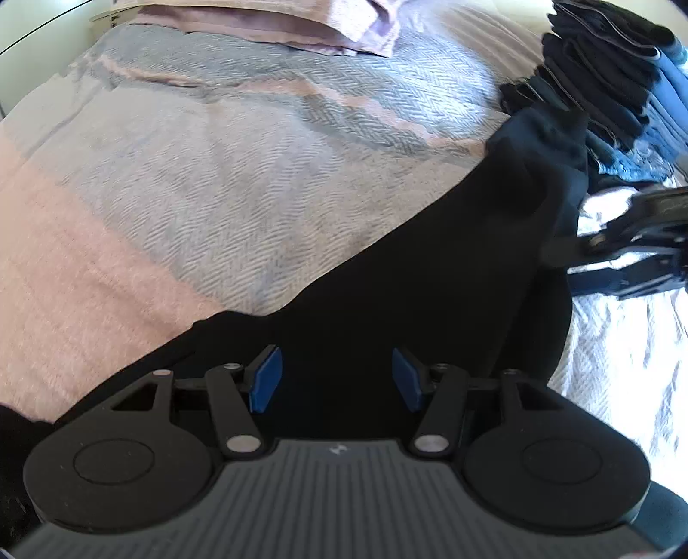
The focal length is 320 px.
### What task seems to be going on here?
A robot seems to be handling and folding laundry.

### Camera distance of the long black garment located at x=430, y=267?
Somewhere near 19.3 cm.

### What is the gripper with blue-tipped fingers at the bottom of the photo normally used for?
Grasping and holding objects

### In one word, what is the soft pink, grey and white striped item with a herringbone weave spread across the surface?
Blanket

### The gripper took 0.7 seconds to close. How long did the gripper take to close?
0.7 seconds

